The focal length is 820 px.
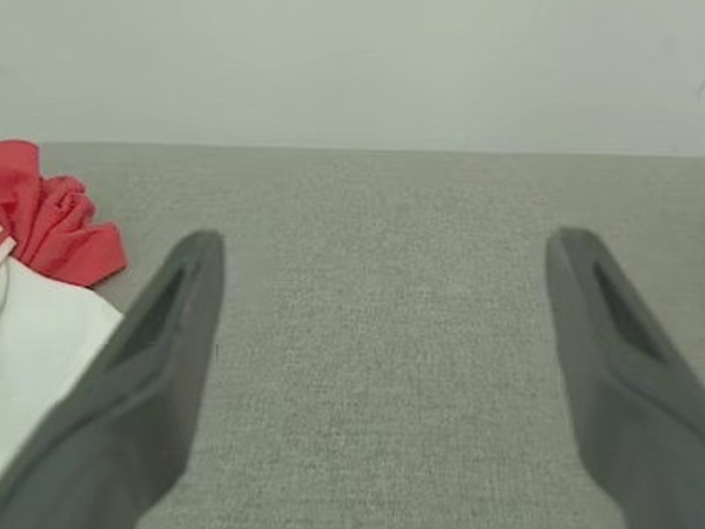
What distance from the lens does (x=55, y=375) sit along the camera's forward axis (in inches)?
11.68

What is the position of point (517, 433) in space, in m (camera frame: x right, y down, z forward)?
(0.057, 0.057, 0.275)

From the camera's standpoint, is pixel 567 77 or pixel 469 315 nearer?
pixel 469 315

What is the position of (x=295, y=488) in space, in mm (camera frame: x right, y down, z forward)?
(-17, 71, 260)

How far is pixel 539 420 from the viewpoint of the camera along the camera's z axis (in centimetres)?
28.0

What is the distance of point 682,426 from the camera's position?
7.6cm

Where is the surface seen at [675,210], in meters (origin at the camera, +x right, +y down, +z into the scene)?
(0.170, -0.028, 0.417)

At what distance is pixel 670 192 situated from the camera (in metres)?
0.438

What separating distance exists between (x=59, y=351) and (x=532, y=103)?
0.461 metres

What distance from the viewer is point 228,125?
0.678 meters

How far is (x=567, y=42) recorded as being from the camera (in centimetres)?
62.6

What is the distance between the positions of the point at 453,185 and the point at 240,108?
0.282m

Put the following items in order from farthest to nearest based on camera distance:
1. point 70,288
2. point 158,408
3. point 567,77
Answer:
1. point 567,77
2. point 70,288
3. point 158,408

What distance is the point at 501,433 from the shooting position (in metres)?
0.275

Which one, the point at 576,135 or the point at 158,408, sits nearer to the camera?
the point at 158,408

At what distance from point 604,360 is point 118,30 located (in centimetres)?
63.2

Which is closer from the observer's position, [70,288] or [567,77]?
[70,288]

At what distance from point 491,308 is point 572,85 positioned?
370mm

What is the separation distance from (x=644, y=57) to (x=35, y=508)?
0.643 metres

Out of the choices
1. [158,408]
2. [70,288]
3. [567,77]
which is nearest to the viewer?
[158,408]

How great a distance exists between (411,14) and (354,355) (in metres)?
0.391

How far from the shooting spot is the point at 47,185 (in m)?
0.396

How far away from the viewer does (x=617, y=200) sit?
1.390ft
